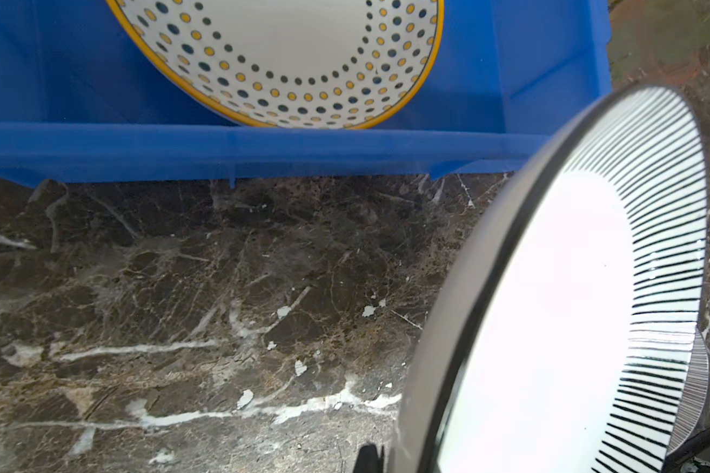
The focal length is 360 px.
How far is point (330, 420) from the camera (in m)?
0.27
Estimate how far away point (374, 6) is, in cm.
26.3
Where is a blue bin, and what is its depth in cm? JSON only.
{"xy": [21, 90], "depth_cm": 18.4}
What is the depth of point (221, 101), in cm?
19.9
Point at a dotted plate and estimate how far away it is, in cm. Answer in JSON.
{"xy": [292, 29], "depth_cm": 24.1}
